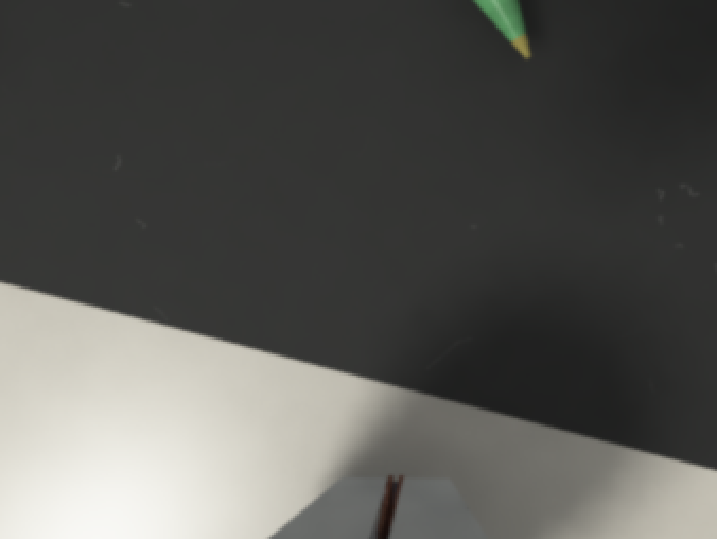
<question>Pixel [181, 276] is how far from the camera? A rough figure will do.</question>
<answer>10 inches</answer>
<question>From where this photo was taken, how far away is pixel [631, 232]? A rough figure will do.</question>
<answer>9 inches</answer>
<question>Any idea how far pixel [181, 276] is from pixel [660, 13]? A rough figure will do.</question>
<answer>6 inches</answer>
